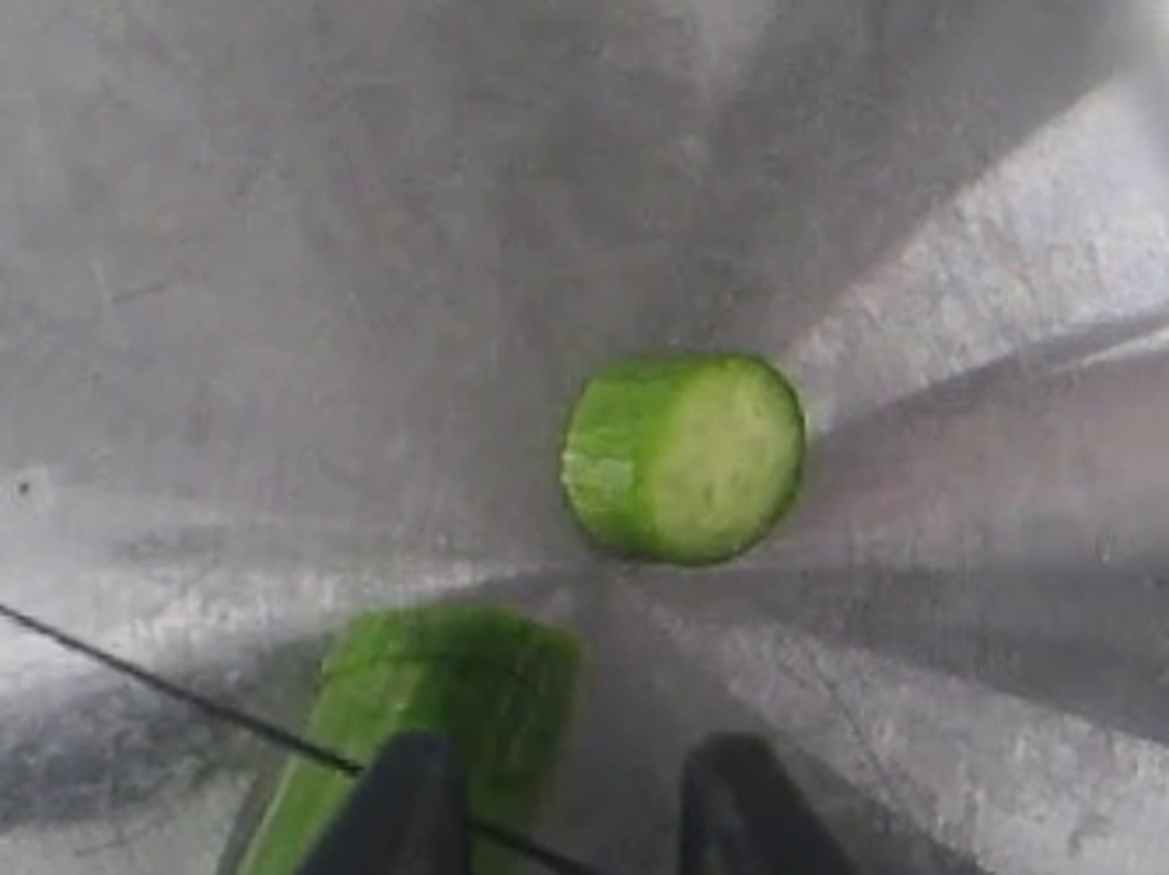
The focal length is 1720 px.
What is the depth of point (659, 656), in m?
0.187
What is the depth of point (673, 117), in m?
0.193
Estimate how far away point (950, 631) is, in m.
0.205
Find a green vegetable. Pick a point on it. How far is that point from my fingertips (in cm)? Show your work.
Where the fingertips would meet: at (579, 861), depth: about 12.0 cm
Green vegetable: at (687, 446), depth: about 17.6 cm
Forward = object depth - fingertip depth = 17.6 - 12.0 = 5.6 cm
Right of the fingertips: about 1.2 cm
Down from the fingertips: about -2.7 cm
Total distance = sqrt(forward^2 + right^2 + down^2) = sqrt(5.6^2 + 1.2^2 + (-2.7)^2) = 6.3 cm
